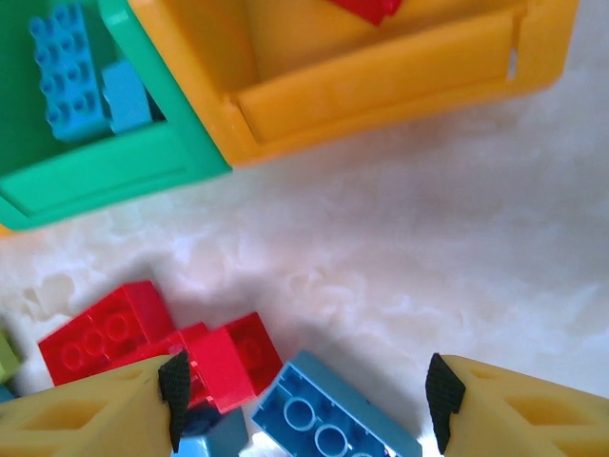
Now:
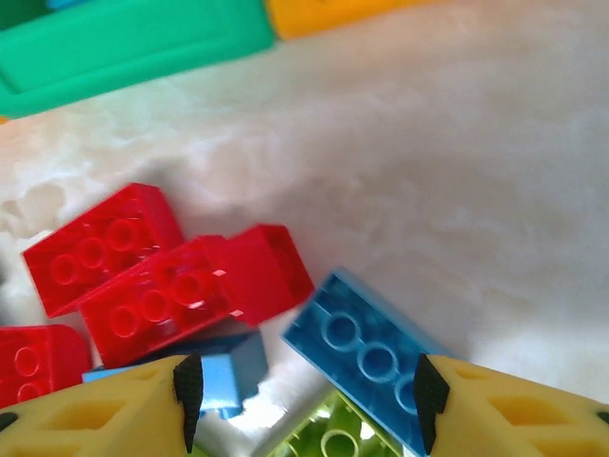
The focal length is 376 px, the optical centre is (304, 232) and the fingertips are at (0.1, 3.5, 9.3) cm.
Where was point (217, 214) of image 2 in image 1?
[199, 301]
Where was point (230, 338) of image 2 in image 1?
[206, 420]
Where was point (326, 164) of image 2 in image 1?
[289, 257]
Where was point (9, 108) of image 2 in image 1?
[24, 225]
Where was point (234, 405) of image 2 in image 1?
out of view
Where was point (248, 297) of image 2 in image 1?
[222, 383]
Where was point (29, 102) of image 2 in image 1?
[38, 219]
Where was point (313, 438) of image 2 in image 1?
out of view
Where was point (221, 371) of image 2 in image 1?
[198, 451]
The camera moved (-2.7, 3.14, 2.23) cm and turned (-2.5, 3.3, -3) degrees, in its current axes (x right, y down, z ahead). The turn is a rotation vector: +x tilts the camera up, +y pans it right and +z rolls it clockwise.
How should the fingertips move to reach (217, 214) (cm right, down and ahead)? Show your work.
In image 1: (199, 301)
Lens distortion: small
Corrected for the turn = (199, 301) rotated by (2.5, -3.3, 3) degrees = (173, 279)
Parallax in y = 279 − 214 = 65 px
Pixels from centre = 279 − 232 = 47 px
Depth = (focal length × move down − pixels from centre × move ahead) / parallax = (376 × 3.14 − 47 × 2.23) / 65 = (1180.64 − 104.81) / 65 = 1075.83 / 65 = 16.6 cm
Right of the camera = (x − centre x) × depth / focal length = (217 − 304) × 16.6 / 376 = -3.8 cm
Down from the camera = (y − centre y) × depth / focal length = (214 − 232) × 16.6 / 376 = -0.8 cm
From the fingertips = (right, down, depth) − fingertips = (-3.8, -0.8, 16.6) − (0.1, 3.5, 9.3) = (-3.9, -4.3, 7.3) cm
Between the fingers? no
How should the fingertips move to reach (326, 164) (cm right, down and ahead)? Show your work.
In image 1: (289, 257)
Lens distortion: small
Corrected for the turn = (289, 257) rotated by (2.5, -3.3, 3) degrees = (266, 239)
Parallax in y = 239 − 164 = 75 px
Pixels from centre = 239 − 232 = 7 px
Depth = (focal length × move down − pixels from centre × move ahead) / parallax = (376 × 3.14 − 7 × 2.23) / 75 = (1180.64 − 15.61) / 75 = 1165.03 / 75 = 15.5 cm
Right of the camera = (x − centre x) × depth / focal length = (326 − 304) × 15.5 / 376 = 0.9 cm
Down from the camera = (y − centre y) × depth / focal length = (164 − 232) × 15.5 / 376 = -2.8 cm
From the fingertips = (right, down, depth) − fingertips = (0.9, -2.8, 15.5) − (0.1, 3.5, 9.3) = (0.8, -6.3, 6.2) cm
Between the fingers? no
